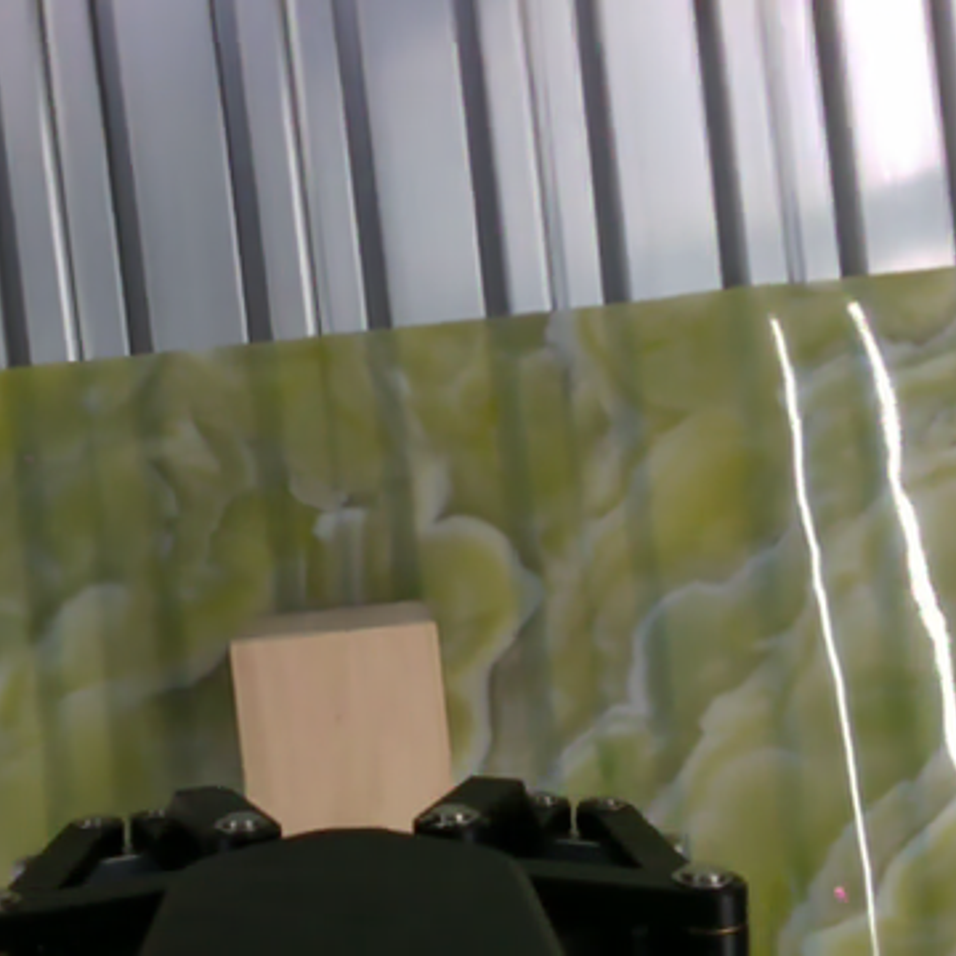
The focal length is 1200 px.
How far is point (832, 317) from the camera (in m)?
0.40
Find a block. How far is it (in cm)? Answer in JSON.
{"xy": [335, 667], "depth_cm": 34.0}
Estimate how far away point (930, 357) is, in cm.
40.2
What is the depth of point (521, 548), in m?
0.40
